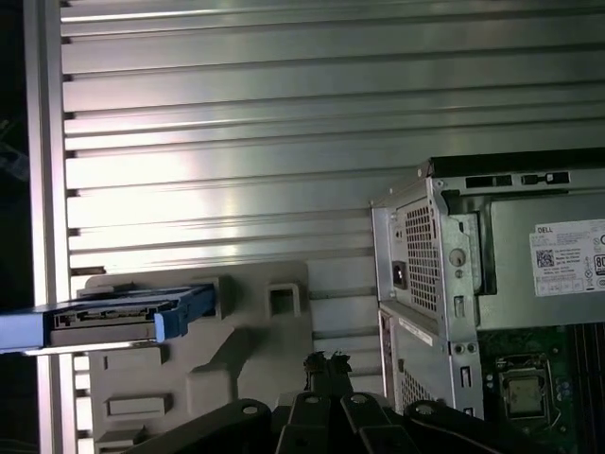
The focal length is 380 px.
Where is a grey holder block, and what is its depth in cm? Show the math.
Location: (144, 407)
Endpoints: (106, 409), (168, 406)
Span in the image = sqrt((168 - 106)**2 + (409 - 406)**2) = 62 px
Real span ~ 5.9 cm
Distance = focal length * real span / span in the image = 380 * 5.9 / 62 = 36.2 cm
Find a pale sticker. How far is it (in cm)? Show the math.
Location: (568, 250)
Endpoints: (566, 222), (572, 293)
Span in the image = sqrt((572 - 566)**2 + (293 - 222)**2) = 71 px
Real span ~ 4.3 cm
Distance = focal length * real span / span in the image = 380 * 4.3 / 71 = 23.0 cm
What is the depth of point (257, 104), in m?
0.383
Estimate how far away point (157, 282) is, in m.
0.366
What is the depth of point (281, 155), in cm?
38.0
